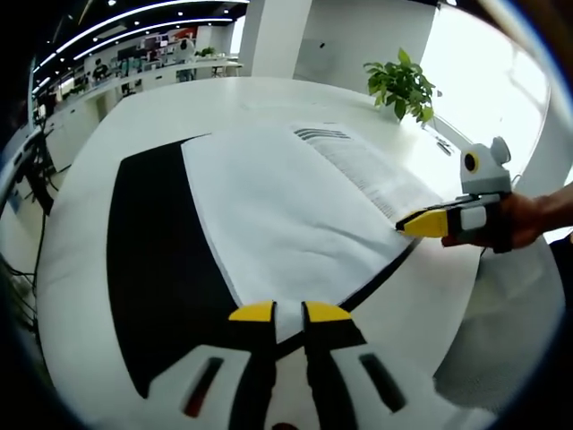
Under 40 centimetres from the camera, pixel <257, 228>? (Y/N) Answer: Y
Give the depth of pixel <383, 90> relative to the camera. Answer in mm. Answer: approximately 623 millimetres
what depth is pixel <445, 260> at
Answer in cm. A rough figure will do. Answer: approximately 19 centimetres
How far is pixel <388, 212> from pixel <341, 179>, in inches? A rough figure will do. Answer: approximately 3 inches
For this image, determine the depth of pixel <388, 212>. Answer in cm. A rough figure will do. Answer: approximately 21 centimetres
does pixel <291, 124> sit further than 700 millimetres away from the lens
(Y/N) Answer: N
